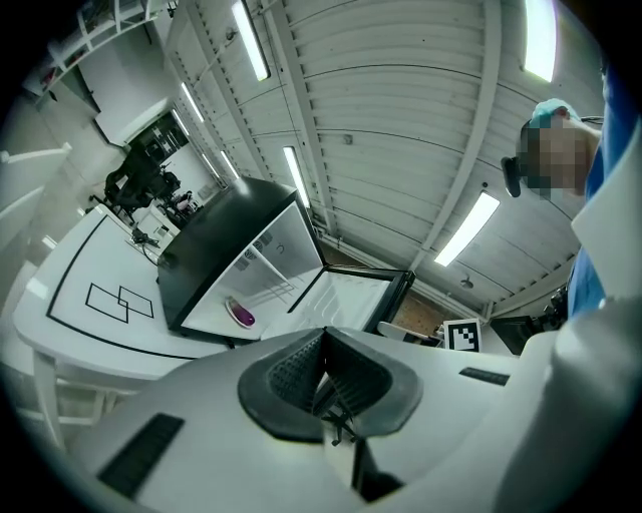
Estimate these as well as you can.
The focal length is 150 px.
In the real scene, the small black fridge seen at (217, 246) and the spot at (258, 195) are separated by 0.185m, point to point.
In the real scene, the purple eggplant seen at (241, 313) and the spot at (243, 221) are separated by 0.368m, point to point.
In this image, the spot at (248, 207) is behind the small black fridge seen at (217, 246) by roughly 0.055m.
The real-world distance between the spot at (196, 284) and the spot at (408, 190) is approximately 2.271m.
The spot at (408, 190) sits 1.783m from the camera.
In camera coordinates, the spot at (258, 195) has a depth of 0.406m.
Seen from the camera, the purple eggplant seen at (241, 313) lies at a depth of 0.522m.
